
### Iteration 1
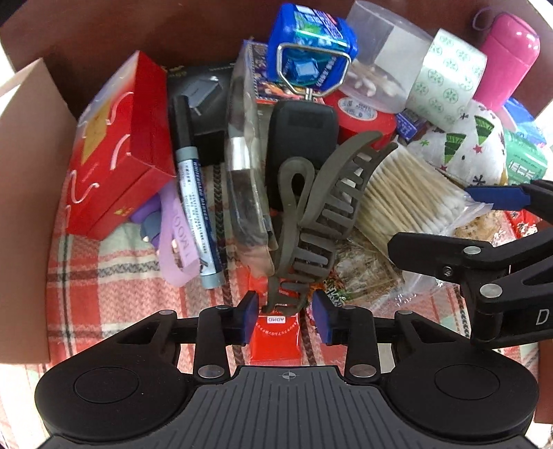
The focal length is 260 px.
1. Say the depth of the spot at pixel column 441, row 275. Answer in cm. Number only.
9.3
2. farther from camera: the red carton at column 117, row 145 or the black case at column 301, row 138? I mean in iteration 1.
black case
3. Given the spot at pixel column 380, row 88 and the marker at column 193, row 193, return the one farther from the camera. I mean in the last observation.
spot at pixel column 380, row 88

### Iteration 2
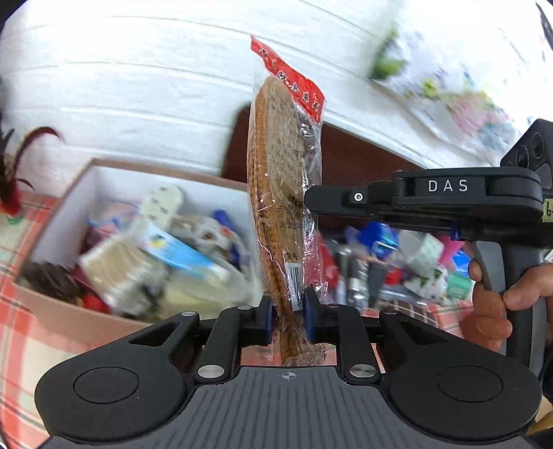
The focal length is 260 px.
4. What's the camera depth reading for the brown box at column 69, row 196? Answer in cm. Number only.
27.2
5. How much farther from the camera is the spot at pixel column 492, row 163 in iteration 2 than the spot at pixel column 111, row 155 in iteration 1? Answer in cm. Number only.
31.1

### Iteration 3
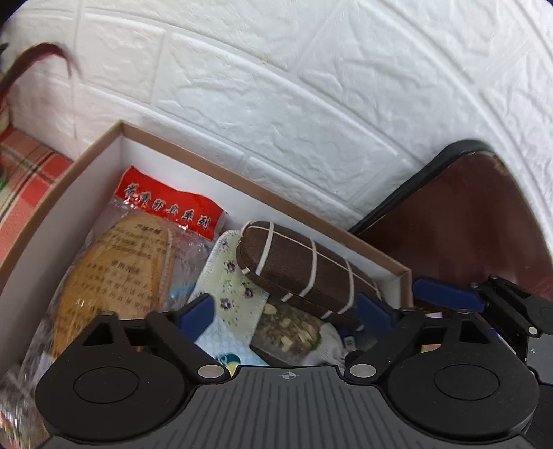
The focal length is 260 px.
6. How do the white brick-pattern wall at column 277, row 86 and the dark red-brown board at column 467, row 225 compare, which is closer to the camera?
white brick-pattern wall
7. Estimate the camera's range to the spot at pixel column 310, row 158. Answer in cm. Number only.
19.7
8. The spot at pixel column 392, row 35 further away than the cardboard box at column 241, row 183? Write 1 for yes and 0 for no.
0

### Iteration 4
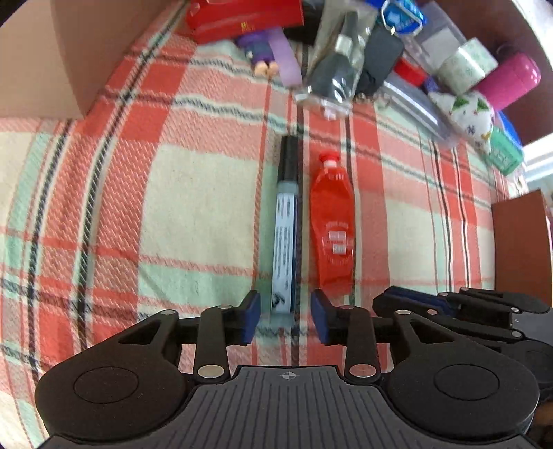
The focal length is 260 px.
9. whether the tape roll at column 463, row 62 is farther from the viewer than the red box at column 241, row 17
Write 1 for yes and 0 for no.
1
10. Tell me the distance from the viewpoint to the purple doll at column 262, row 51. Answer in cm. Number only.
19.4
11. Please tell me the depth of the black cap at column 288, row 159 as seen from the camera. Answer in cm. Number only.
18.4
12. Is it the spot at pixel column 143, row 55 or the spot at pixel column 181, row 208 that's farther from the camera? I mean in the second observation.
spot at pixel column 181, row 208
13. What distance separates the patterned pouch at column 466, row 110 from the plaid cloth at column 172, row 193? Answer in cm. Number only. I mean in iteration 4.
33.9
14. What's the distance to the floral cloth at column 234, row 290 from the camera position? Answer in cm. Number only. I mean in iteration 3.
18.5
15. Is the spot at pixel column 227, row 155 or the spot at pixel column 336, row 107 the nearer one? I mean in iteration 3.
spot at pixel column 336, row 107
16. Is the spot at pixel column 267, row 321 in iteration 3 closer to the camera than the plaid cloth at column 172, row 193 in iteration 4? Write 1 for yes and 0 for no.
0
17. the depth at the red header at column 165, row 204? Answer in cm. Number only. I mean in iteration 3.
20.1
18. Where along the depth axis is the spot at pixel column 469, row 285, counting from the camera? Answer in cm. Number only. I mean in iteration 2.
52.9
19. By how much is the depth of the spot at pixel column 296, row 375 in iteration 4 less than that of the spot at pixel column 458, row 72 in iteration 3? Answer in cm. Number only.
5.2
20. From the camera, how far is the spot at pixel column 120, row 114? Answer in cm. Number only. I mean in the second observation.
31.4
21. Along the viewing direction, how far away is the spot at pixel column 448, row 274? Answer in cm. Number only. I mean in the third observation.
25.2
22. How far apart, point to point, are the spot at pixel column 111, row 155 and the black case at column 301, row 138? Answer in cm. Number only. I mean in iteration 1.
12.5
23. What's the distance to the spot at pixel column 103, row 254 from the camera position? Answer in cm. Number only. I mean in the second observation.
25.1
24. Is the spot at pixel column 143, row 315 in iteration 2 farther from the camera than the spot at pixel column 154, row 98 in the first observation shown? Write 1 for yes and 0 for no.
1
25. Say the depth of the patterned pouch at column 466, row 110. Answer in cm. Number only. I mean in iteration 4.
24.0
